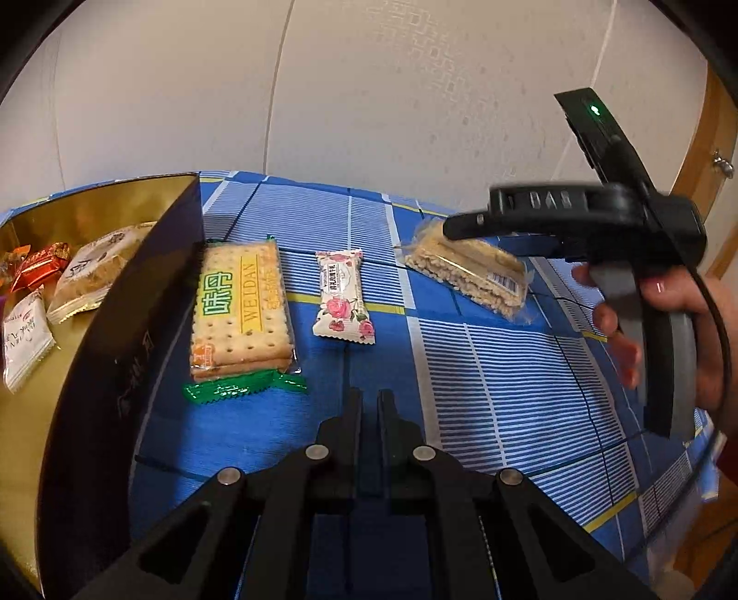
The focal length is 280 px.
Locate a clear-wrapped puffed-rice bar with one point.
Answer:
(470,273)

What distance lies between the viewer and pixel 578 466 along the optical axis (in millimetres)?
120

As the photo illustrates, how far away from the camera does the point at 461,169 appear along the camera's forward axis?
0.314 m

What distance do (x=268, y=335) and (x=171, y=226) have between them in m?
0.082

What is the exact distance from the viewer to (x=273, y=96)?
0.761 ft

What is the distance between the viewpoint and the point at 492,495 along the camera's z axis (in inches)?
2.42

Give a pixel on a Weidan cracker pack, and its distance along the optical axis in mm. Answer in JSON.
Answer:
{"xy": [242, 309], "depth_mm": 128}

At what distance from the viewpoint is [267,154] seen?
0.286 m

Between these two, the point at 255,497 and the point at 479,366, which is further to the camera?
the point at 479,366

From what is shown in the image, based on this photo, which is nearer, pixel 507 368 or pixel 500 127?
pixel 507 368

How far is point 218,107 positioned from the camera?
0.744 ft

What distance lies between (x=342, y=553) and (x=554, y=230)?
0.596ft

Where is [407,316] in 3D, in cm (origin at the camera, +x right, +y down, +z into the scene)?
(2.6, -0.3, 17.6)

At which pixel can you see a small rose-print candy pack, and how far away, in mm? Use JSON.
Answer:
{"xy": [342, 295], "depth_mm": 154}

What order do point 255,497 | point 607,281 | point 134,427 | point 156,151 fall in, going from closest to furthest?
point 255,497 < point 134,427 < point 607,281 < point 156,151

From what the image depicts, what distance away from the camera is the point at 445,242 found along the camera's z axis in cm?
21.3

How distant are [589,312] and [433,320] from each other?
21.8 centimetres

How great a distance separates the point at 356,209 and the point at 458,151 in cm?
16.7

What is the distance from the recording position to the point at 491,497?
0.200ft

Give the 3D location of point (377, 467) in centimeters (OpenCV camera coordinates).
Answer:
(0.5, 6.2, 11.0)

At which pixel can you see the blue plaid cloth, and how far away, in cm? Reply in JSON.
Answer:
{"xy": [507, 369], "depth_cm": 16.4}
